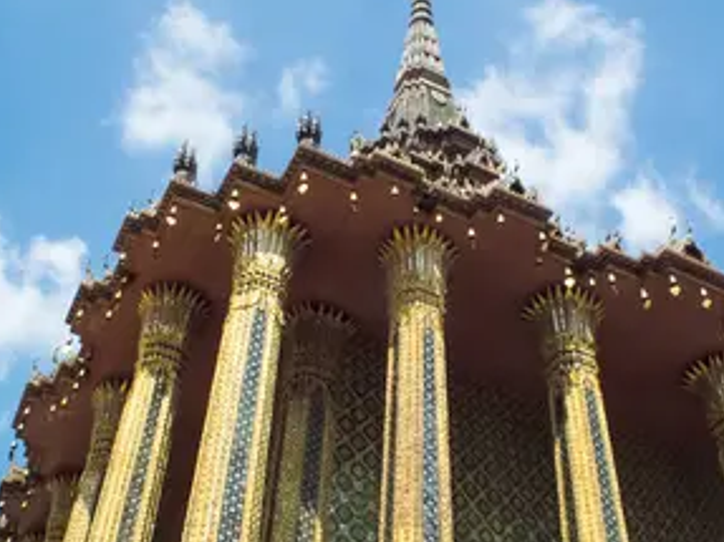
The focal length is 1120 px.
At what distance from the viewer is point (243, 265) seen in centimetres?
1125

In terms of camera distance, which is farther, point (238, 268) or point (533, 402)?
point (533, 402)

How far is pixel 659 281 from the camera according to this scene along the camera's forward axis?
42.3 feet

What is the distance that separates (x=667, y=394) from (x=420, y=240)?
4.57m

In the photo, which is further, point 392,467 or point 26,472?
point 26,472

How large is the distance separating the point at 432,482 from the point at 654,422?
19.6 ft

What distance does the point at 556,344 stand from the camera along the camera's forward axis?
12290mm

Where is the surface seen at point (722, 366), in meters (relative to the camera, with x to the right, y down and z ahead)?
(4.36, 1.16, 13.50)

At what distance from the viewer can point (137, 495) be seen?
35.2 feet

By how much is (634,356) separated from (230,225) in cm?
543

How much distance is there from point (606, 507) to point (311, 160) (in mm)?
4544

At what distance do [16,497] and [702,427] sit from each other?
9733 millimetres

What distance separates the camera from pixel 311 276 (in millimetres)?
12603

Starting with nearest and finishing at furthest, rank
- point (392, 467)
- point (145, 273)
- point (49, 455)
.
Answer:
point (392, 467)
point (145, 273)
point (49, 455)

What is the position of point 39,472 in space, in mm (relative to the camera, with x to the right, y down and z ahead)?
(-4445, 2779, 15402)

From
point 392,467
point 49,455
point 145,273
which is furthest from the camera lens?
point 49,455

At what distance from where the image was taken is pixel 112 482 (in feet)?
35.7

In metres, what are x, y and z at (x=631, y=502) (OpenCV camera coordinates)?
(3.37, 2.90, 13.89)

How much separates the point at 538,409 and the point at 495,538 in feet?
7.53

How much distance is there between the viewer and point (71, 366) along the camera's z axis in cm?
1406

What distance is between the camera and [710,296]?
510 inches

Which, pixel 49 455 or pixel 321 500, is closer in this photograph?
pixel 321 500

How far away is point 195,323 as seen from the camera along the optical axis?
12.8m
